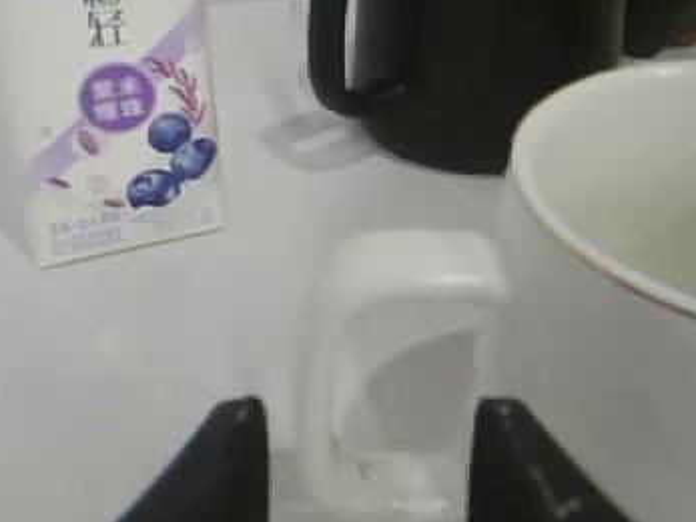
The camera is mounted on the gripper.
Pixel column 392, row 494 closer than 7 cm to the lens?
nope
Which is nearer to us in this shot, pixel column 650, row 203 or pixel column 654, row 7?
pixel column 650, row 203
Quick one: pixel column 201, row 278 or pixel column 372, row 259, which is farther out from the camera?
pixel column 201, row 278
